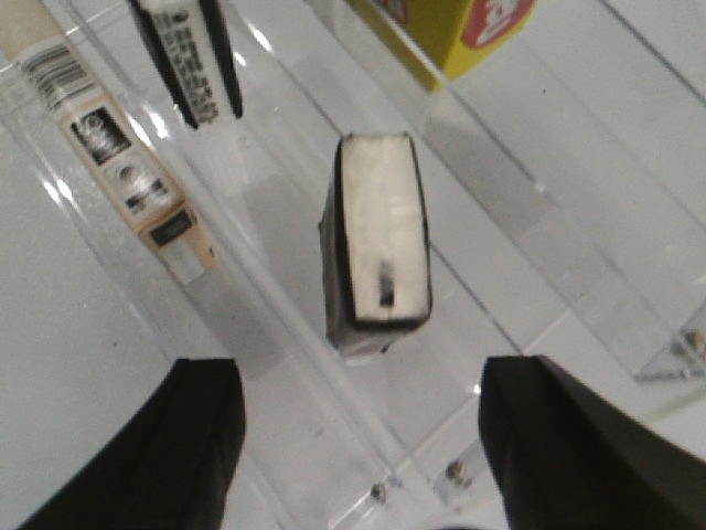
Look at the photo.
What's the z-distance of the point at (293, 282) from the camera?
29.6 cm
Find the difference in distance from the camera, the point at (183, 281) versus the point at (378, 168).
12.3 cm
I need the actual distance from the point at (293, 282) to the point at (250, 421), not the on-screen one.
7.5 cm
